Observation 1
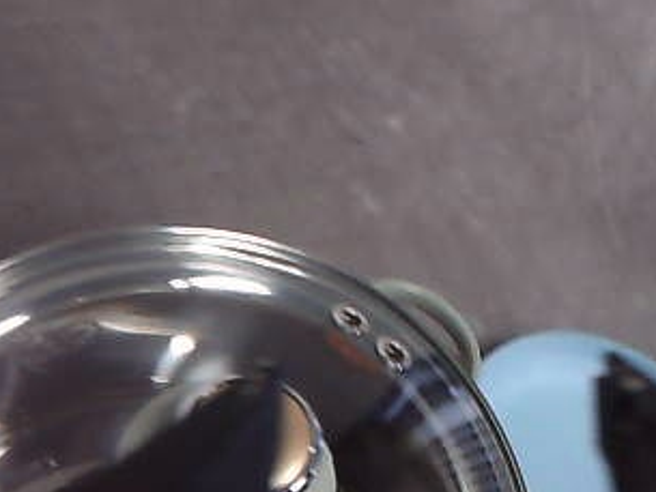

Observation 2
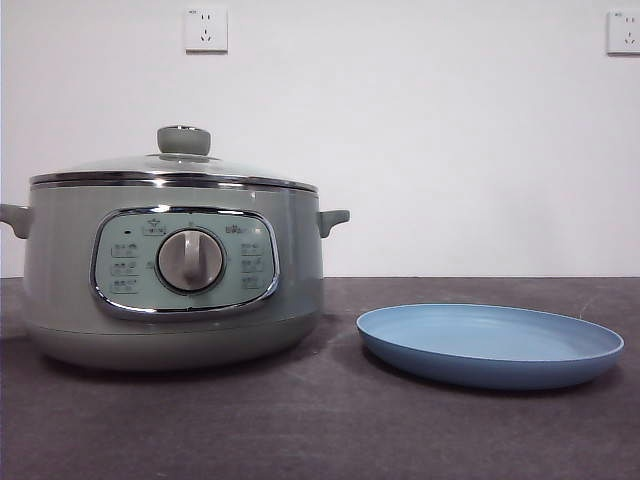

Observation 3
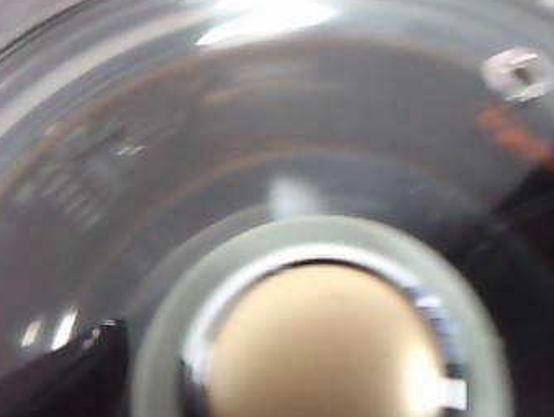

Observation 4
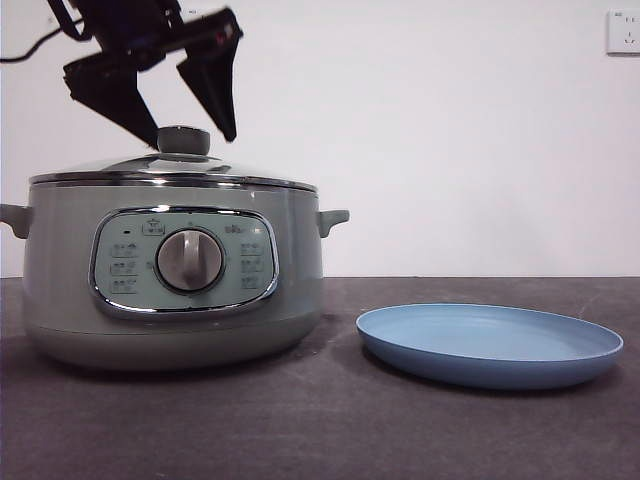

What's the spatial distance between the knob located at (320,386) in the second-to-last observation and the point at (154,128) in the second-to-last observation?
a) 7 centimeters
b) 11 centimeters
b)

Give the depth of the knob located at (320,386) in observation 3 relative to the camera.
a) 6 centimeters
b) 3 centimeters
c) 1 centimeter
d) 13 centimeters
d)

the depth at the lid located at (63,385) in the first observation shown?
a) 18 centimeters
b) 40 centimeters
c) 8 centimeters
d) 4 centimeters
b)

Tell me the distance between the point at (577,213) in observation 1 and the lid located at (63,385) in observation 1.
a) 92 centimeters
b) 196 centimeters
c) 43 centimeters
c)

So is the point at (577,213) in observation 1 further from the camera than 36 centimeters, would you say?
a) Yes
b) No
a)

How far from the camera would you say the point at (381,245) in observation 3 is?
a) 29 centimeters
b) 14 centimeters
b)

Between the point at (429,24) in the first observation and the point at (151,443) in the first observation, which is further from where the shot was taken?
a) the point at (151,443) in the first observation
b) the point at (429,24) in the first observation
b)

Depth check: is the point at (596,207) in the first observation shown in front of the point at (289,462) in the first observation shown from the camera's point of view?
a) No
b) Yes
a)

